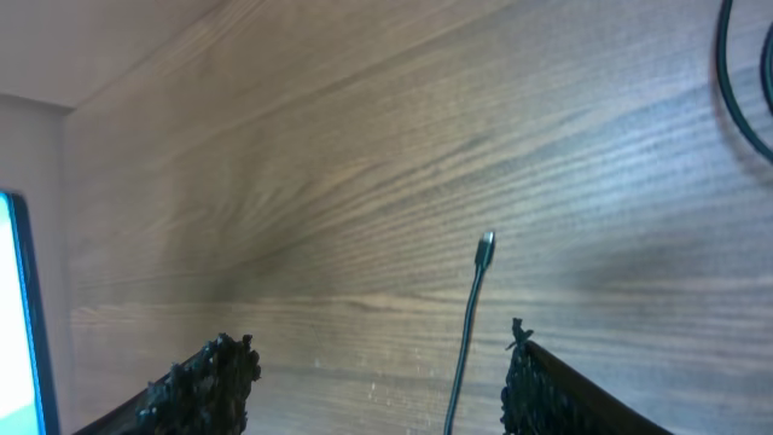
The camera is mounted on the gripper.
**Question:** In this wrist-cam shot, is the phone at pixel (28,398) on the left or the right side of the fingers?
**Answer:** Left

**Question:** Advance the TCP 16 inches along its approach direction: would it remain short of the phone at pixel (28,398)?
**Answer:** No

